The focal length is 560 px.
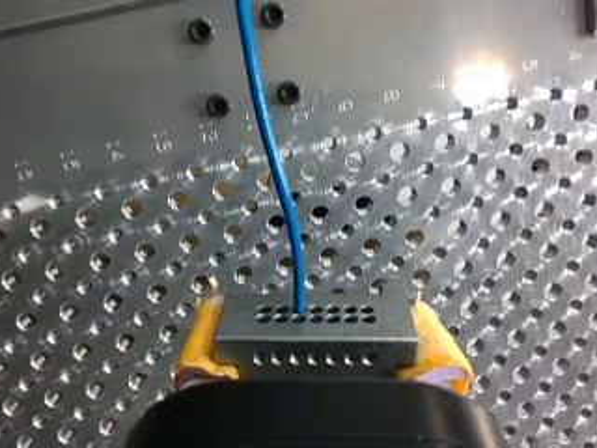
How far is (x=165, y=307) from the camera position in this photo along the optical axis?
0.26 m

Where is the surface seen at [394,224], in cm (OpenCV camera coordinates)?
(4.4, 0.0, 25.5)

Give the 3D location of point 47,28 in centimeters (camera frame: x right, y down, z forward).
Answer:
(-10.1, -7.8, 23.0)

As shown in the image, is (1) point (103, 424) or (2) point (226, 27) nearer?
(2) point (226, 27)

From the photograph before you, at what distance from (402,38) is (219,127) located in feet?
0.28

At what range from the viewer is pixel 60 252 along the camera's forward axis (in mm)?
250

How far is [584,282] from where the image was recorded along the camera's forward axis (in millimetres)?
265

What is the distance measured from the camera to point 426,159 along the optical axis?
0.25m

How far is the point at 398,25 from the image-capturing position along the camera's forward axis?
23.6cm

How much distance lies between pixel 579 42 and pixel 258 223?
0.16 m

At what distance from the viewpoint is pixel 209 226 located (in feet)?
0.82

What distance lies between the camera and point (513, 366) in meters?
0.27

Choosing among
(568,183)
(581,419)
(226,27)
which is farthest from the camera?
(581,419)

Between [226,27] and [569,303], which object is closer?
[226,27]

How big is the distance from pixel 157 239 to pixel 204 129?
0.174 feet

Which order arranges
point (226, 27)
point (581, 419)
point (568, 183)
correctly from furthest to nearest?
point (581, 419), point (568, 183), point (226, 27)

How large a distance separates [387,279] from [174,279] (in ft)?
0.32

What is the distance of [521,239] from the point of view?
0.26 meters

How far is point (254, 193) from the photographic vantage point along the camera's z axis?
24.8 centimetres

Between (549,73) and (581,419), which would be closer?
(549,73)

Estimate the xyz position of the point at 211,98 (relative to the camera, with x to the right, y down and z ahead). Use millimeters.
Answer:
(-36, -52, 235)

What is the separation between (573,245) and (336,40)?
0.14 m

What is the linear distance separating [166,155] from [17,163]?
62 millimetres
